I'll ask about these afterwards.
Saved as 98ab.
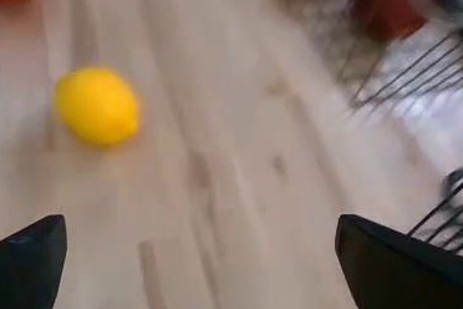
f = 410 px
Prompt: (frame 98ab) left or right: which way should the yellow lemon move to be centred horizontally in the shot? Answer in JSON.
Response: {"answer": "right"}

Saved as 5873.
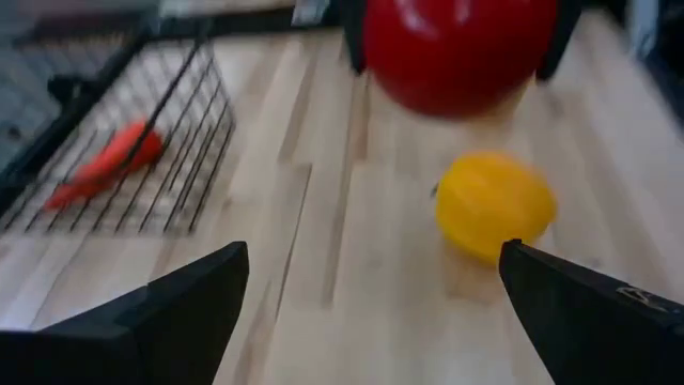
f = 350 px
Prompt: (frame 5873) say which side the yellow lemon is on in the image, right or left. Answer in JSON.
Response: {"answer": "right"}

